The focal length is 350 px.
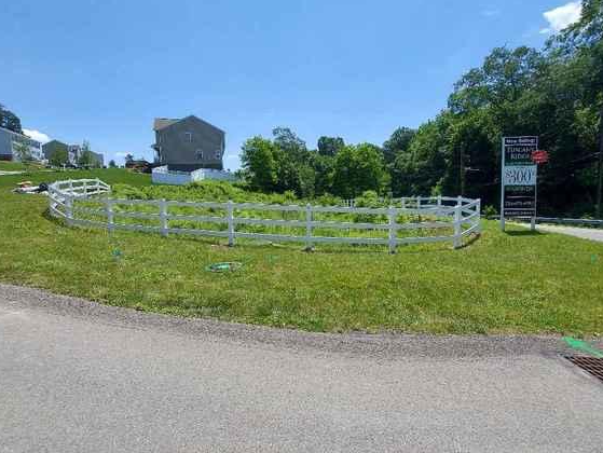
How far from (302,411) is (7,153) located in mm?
97998

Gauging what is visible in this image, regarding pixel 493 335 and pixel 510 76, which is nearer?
pixel 493 335

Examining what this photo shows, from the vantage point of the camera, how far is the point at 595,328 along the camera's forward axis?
4917mm

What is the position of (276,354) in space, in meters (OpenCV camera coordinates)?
(-0.28, 1.41, 3.90)

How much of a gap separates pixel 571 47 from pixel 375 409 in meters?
41.1

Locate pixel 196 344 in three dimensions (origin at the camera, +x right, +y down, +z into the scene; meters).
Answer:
(-1.21, 1.36, 4.07)

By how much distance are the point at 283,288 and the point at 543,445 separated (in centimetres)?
394

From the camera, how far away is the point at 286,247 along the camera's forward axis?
31.5ft

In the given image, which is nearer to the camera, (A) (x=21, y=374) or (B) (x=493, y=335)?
(A) (x=21, y=374)

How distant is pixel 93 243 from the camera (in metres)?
8.72

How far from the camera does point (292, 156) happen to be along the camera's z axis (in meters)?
63.5

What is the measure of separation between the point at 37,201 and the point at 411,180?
57.2 metres

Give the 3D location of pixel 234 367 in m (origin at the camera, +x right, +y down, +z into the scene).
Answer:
(-0.68, 1.43, 3.59)

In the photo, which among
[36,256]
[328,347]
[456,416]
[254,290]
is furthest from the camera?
[36,256]

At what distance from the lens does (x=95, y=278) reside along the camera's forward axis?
241 inches

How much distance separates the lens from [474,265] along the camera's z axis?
26.0 feet

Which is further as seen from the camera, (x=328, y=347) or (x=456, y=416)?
(x=328, y=347)

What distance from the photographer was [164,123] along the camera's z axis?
181 ft

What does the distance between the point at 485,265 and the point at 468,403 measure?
5.60 m

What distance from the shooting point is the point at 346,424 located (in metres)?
2.78

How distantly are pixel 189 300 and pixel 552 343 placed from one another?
489 centimetres

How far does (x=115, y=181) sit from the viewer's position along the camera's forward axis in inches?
1511

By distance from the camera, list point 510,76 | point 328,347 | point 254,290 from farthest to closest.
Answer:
1. point 510,76
2. point 254,290
3. point 328,347
